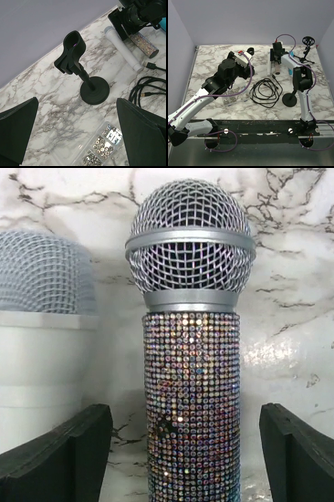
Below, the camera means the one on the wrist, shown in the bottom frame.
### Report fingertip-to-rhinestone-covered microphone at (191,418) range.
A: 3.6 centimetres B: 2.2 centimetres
B: 2.2 centimetres

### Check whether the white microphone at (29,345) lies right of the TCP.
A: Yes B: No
B: No

